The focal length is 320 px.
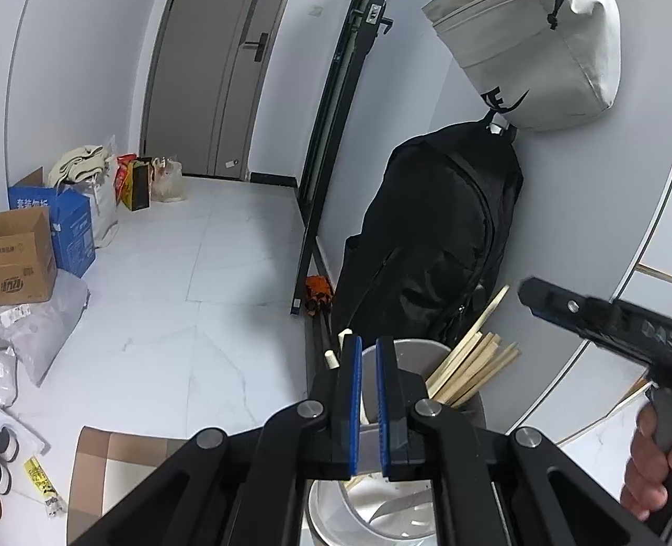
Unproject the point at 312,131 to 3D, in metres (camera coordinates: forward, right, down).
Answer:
(2.101, -0.175, -0.989)

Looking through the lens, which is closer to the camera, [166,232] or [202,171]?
[166,232]

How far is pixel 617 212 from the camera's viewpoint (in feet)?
0.809

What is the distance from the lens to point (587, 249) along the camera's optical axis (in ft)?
0.946

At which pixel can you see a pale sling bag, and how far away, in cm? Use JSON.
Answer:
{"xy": [528, 36], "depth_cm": 20.8}

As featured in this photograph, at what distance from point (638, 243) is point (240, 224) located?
5.359ft

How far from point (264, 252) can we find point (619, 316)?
1413 mm

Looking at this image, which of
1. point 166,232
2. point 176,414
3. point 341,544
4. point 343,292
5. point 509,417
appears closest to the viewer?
point 341,544

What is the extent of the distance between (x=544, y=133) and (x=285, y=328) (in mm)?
916

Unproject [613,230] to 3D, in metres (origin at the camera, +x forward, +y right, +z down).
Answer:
(0.254, 0.301, -0.046)

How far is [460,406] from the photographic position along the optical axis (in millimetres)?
200

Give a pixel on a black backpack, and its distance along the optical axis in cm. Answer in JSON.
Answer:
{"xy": [434, 235], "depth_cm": 36.9}

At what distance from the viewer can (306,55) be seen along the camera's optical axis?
182.4 centimetres

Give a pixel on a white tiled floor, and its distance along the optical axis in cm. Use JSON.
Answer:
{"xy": [199, 287], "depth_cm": 112.0}

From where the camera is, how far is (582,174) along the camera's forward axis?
0.951ft

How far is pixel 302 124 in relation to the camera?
6.885 ft

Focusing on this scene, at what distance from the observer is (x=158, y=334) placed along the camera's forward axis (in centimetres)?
87.5

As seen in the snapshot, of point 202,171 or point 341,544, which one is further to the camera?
point 202,171

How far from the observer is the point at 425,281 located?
1.251 ft

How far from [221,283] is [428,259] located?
0.964m
